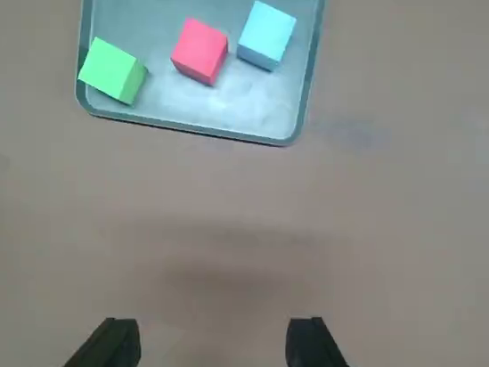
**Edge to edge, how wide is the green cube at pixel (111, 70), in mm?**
80 millimetres

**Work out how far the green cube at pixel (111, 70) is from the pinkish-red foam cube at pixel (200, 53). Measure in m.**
Just about 0.122 metres.

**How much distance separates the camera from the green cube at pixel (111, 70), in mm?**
461 millimetres or so.

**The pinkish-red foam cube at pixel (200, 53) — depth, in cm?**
It's about 46.1 centimetres away.

